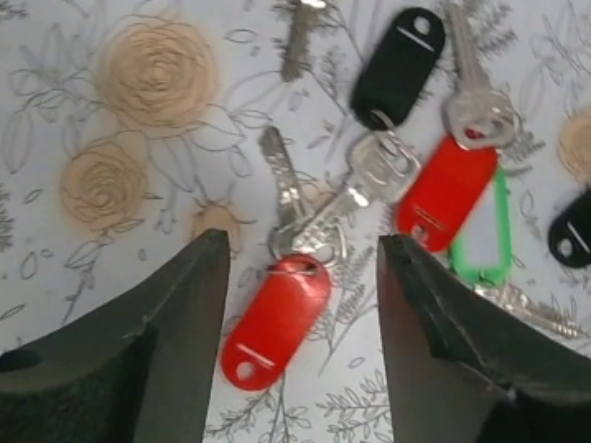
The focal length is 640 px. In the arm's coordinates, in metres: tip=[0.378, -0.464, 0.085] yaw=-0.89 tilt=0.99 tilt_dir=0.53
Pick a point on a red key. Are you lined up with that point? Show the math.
Red key: pixel (283, 313)
Going straight down, the gripper lands at: (256, 241)
Offset right in the picture: about 0.009 m
Offset up in the picture: about -0.024 m
Picture right, in the arm's axes = (cos(yaw), sin(yaw)) = (cos(-0.89), sin(-0.89)) = (0.629, -0.777)
Picture up, in the arm's axes = (-sin(yaw), cos(yaw)) = (0.777, 0.629)
Move = offset right * picture right + offset up * picture up = 0.009 * (0.629, -0.777) + (-0.024) * (0.777, 0.629) = (-0.013, -0.022) m
Target = tip + move = (0.378, -0.464) + (-0.013, -0.022) = (0.365, -0.486) m
Distance to move = sqrt((-0.013)^2 + (-0.022)^2) = 0.026 m
Lined up (within 0.02 m)? 0.026 >= 0.02, so no
